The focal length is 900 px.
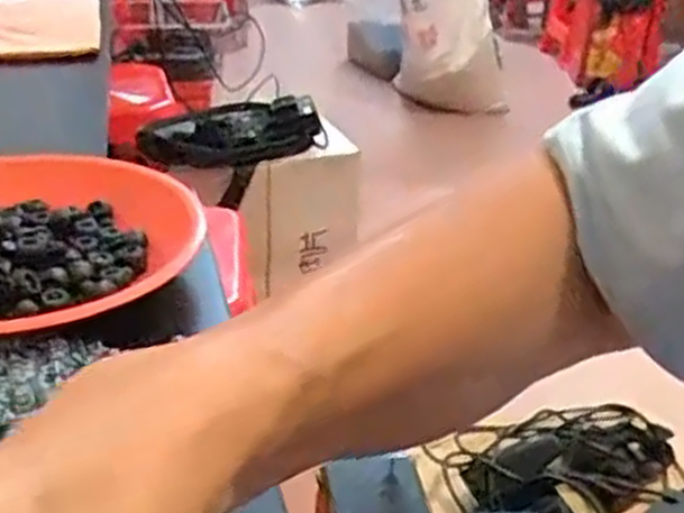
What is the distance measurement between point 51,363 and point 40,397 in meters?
0.022

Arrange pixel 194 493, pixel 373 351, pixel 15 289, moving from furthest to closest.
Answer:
pixel 15 289 → pixel 373 351 → pixel 194 493

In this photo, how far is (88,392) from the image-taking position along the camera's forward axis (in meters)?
0.209

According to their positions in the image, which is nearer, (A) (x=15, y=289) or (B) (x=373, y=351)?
(B) (x=373, y=351)

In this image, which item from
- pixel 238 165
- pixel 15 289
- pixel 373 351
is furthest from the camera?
pixel 238 165

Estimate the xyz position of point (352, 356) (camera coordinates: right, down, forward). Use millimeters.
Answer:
(2, 28, 248)

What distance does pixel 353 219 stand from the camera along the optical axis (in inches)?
61.08

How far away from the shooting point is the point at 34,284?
0.411 metres

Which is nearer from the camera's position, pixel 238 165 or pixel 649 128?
pixel 649 128

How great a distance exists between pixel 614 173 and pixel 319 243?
3.938 feet

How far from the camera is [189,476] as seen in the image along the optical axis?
19.0 cm

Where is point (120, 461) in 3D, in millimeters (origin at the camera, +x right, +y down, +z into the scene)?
(-46, 42, 182)

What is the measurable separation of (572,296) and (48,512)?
21.2 centimetres

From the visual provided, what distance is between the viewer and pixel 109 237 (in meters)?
0.461

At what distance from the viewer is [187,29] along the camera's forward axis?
2062 mm

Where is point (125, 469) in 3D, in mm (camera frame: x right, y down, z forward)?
(-44, 43, 180)

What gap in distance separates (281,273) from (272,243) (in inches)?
2.14

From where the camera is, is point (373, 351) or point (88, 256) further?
point (88, 256)

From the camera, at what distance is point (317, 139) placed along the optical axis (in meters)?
1.458

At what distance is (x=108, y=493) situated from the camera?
0.173 metres

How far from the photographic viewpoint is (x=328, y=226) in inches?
59.19

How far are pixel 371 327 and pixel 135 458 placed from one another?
0.091 m

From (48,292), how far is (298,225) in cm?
105.8
